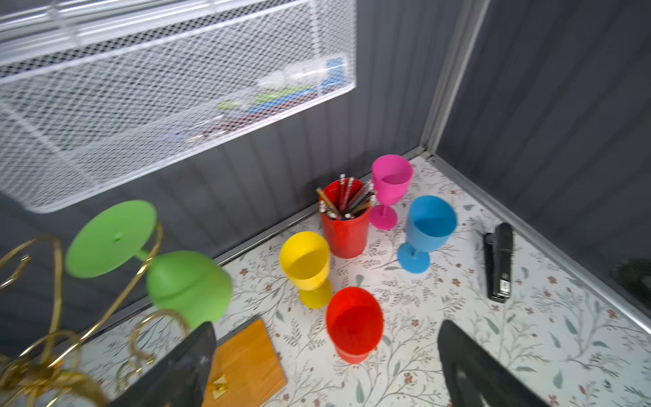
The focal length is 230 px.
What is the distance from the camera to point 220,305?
1.031ft

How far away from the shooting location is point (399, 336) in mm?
449

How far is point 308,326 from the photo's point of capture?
1.550 feet

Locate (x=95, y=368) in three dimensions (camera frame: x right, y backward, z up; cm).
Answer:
(-46.2, -45.6, -30.7)

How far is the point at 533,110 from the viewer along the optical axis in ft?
1.607

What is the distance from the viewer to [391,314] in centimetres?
47.3

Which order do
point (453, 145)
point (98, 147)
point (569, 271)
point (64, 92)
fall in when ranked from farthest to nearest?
point (453, 145) → point (569, 271) → point (98, 147) → point (64, 92)

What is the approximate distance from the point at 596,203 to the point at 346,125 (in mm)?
536

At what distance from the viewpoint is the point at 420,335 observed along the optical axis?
1.467 ft

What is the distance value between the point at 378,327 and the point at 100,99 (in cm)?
38.9

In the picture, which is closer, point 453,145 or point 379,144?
point 379,144

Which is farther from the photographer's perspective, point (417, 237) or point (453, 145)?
point (453, 145)

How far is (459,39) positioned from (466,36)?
14 mm

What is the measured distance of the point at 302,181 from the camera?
1.938 ft

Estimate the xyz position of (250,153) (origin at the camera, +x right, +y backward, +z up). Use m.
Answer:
(-0.152, -0.457, 0.094)

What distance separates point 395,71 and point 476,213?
1.276 ft

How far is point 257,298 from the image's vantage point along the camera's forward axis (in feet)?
1.677
